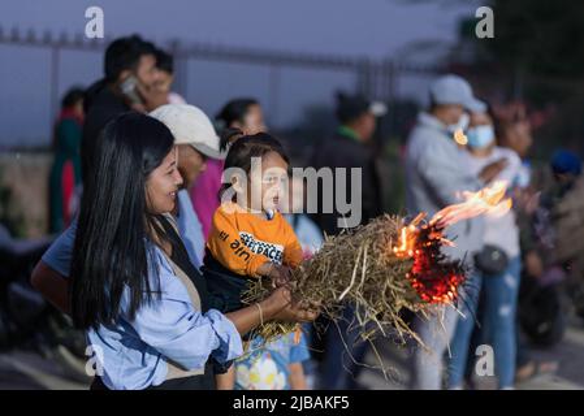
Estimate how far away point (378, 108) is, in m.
12.64
